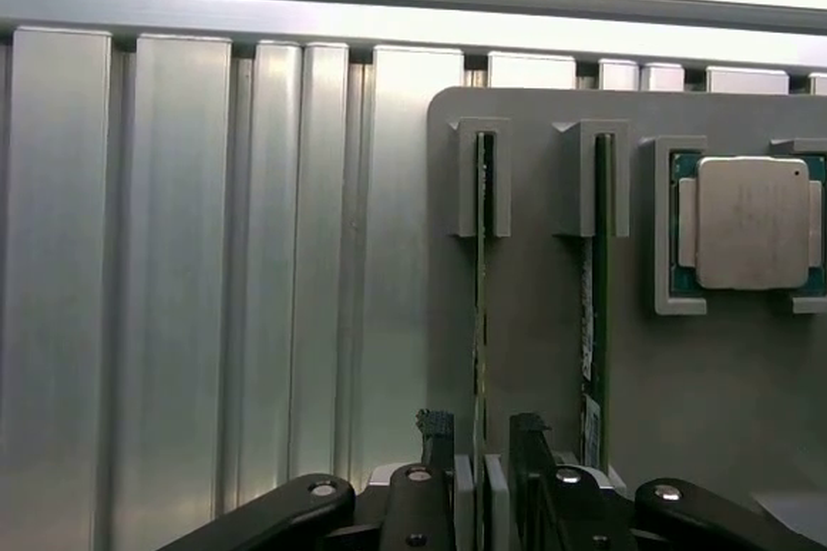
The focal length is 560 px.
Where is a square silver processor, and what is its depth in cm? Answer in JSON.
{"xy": [750, 197], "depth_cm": 18.0}
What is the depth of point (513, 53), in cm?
19.8
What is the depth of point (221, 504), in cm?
19.0
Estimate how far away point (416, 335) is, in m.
0.19
